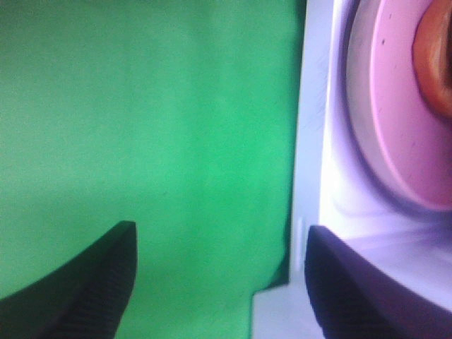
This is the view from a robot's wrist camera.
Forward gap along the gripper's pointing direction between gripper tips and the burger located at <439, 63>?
Estimated 161 millimeters.

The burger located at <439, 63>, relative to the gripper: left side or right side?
Right, I think.

